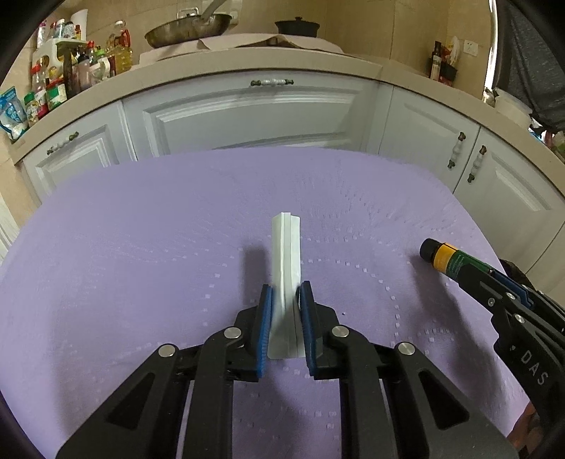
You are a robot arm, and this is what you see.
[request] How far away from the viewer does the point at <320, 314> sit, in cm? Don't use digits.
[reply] nine centimetres
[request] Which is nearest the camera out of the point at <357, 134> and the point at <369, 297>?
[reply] the point at <369, 297>
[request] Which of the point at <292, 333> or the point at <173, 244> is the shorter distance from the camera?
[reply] the point at <292, 333>
